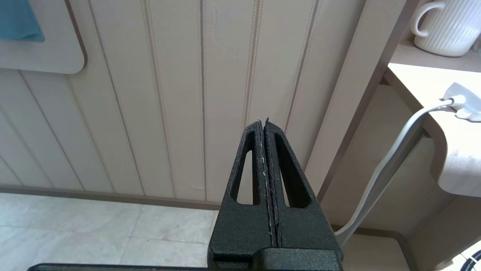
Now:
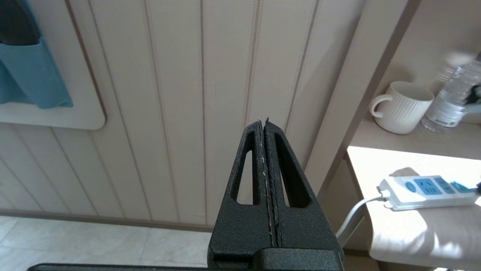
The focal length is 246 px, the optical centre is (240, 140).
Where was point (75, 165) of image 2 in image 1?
[54, 124]
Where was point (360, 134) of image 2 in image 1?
[400, 55]
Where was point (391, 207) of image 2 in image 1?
[466, 118]
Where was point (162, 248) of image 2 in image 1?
[156, 225]
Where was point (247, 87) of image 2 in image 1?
[255, 11]
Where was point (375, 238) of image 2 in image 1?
[451, 155]
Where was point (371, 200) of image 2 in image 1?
[436, 109]
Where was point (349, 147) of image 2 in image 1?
[390, 64]
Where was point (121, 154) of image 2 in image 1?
[107, 109]
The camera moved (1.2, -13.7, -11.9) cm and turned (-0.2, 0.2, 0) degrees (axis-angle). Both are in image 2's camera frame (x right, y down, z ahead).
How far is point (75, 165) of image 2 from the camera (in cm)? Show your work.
Match in image 1: (54, 124)
Lens distortion: small
Without the rotation = (54, 124) rotated by (0.2, -0.2, 0) degrees = (53, 123)
Parallax in y = 123 − 165 = -42 px
Pixels from centre = 123 − 140 = -17 px
Depth = (focal length × move down − pixels from centre × move ahead) ÷ parallax = (246 × (-13.7) − (-17) × (-11.9)) ÷ (-42) = (-3370.2 − 202.3) ÷ (-42) = -3572.5 ÷ (-42) = 85.1 cm
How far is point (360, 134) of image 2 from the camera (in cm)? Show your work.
Match in image 1: (400, 55)
Lens distortion: small
Without the rotation = (400, 55) rotated by (0.2, -0.2, 0) degrees = (399, 54)
Parallax in y = 54 − 134 = -80 px
Pixels from centre = 54 − 140 = -86 px
Depth = (focal length × move down − pixels from centre × move ahead) ÷ parallax = (246 × (-13.7) − (-86) × (-11.9)) ÷ (-80) = (-3370.2 − 1023.4) ÷ (-80) = -4393.6 ÷ (-80) = 54.9 cm
